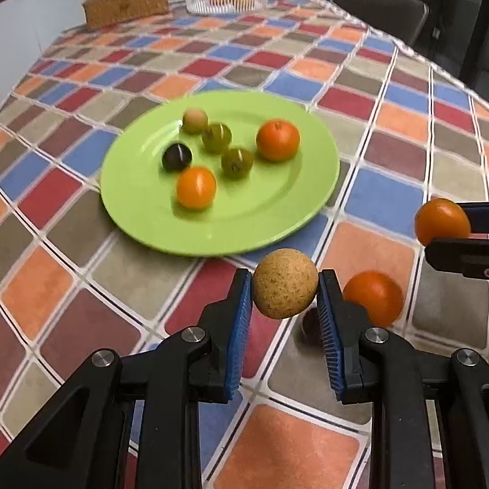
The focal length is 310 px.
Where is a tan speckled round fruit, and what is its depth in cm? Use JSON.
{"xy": [285, 283], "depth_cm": 10.6}
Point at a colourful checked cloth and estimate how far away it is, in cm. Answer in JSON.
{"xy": [412, 161], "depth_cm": 30.7}
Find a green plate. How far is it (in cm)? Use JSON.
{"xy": [268, 220], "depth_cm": 22.4}
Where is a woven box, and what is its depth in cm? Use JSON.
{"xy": [127, 5], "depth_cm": 64.9}
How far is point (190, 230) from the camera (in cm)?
21.6
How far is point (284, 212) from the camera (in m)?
0.230
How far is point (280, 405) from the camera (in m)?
0.151
